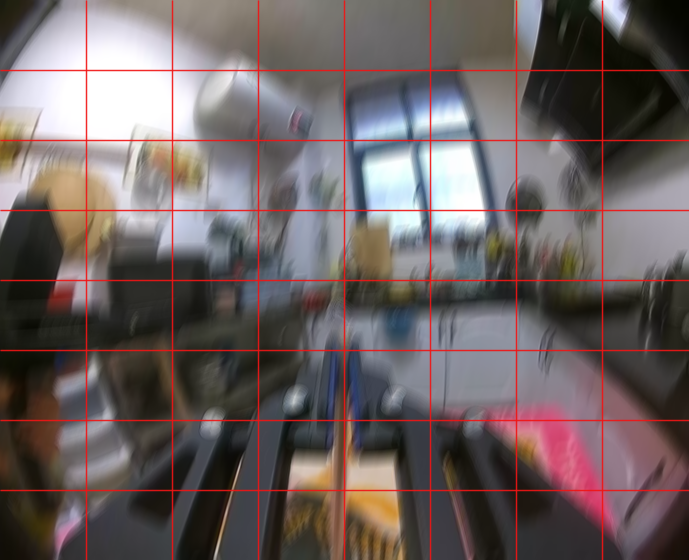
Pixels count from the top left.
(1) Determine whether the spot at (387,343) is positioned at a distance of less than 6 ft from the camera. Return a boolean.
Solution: true
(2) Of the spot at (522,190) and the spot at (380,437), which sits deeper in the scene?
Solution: the spot at (522,190)
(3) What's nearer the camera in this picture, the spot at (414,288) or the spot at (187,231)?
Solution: the spot at (187,231)
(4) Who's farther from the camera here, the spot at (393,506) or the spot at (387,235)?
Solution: the spot at (387,235)
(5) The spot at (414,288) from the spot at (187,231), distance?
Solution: 4.7 ft
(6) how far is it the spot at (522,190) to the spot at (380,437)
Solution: 6.5 ft
